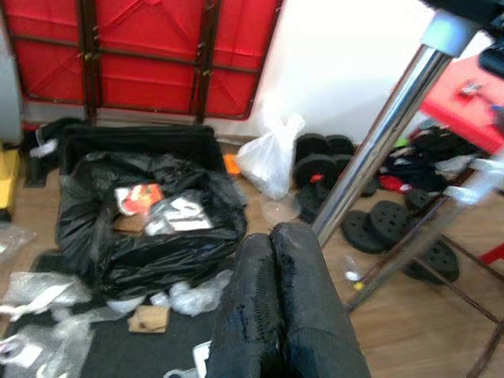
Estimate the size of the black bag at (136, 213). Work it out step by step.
Physical size ~ 46.9 cm
Edge pixels: (59, 213), (243, 213)
Size in pixels = 243 - 59 = 184 px
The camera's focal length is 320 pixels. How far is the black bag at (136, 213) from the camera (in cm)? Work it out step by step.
Depth = focal length * physical size / size in pixels = 320 * 46.9 / 184 = 81.6 cm
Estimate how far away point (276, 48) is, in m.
1.15
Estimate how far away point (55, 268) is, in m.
0.86
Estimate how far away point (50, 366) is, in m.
0.70
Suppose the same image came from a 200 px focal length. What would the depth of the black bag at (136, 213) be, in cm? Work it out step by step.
Depth = focal length * physical size / size in pixels = 200 * 46.9 / 184 = 51.0 cm
